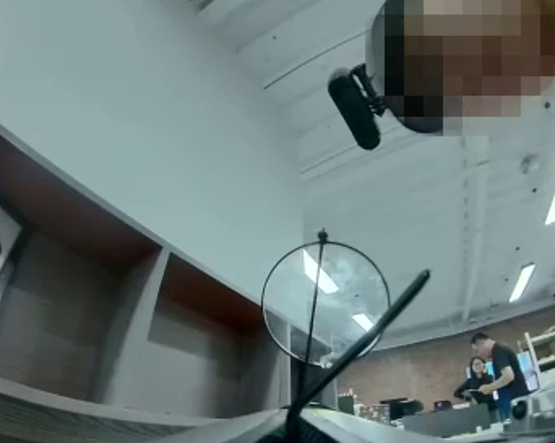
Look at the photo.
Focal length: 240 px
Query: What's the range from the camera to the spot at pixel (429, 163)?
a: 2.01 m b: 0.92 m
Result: a
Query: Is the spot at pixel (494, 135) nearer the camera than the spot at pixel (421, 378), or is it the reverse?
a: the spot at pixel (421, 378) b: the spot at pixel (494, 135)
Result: b
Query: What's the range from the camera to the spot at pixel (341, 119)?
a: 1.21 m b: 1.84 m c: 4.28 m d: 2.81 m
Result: b
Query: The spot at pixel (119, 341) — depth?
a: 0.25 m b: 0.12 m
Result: a
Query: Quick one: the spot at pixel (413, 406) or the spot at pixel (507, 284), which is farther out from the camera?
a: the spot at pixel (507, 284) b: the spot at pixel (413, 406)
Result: a
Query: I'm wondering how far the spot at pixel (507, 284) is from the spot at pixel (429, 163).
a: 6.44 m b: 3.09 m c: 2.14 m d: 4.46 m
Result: b
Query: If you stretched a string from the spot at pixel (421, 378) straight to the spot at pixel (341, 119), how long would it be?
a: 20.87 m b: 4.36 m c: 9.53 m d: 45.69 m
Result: b
